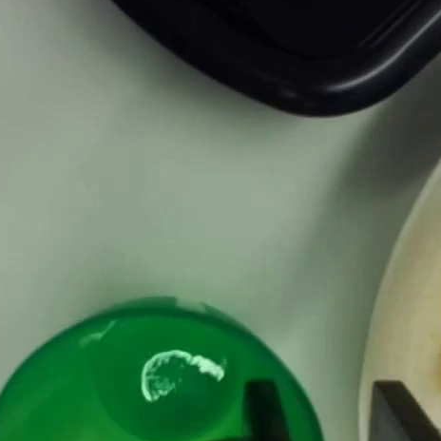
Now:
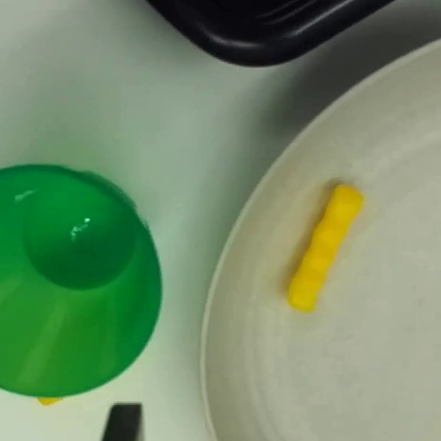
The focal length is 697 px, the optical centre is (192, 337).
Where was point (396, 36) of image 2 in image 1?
out of view
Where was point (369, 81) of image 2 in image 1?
out of view
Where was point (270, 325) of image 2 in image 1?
hidden
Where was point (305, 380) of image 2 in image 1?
out of view
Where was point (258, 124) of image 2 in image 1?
[363, 188]
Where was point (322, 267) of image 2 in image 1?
out of view
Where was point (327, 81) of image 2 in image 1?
[436, 116]
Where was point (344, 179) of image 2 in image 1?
out of view
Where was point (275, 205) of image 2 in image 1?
[411, 279]
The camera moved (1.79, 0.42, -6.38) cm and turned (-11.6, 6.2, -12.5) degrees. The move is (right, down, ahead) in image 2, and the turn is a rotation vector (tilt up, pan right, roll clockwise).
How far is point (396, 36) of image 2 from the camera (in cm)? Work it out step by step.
Match in image 1: out of view, so can't triangulate
Depth by eye ≈ 26.5 cm
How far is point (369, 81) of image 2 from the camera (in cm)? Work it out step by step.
Match in image 1: out of view, so can't triangulate
Depth by eye ≈ 24.4 cm
